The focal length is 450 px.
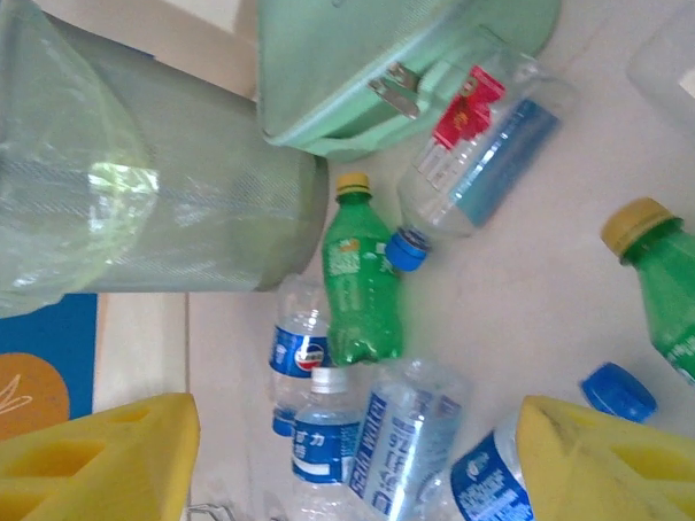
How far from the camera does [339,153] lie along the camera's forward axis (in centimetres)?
41.6

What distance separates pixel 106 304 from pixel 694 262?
2.565 ft

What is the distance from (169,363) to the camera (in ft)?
2.57

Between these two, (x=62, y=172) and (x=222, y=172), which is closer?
(x=62, y=172)

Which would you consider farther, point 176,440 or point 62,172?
point 62,172

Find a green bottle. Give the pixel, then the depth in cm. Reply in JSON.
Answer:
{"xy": [360, 273], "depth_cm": 35.1}

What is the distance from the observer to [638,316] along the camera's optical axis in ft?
0.79

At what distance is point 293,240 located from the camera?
0.46 m

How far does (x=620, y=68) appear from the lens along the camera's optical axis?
25.9 centimetres

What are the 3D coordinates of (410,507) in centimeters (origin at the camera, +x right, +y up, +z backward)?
(4.3, -16.7, -30.4)

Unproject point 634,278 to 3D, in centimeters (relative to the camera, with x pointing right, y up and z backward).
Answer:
(15.8, -1.0, -24.4)

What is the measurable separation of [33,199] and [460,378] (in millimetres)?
316

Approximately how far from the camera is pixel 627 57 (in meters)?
0.26

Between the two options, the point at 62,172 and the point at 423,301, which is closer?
the point at 62,172

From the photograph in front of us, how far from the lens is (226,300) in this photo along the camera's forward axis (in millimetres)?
653

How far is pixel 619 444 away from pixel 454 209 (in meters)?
0.23

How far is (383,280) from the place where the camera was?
35.8cm

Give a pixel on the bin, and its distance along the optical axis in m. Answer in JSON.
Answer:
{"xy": [125, 187], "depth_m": 0.330}

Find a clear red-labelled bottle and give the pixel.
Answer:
[480, 141]

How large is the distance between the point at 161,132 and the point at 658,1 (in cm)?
34.6
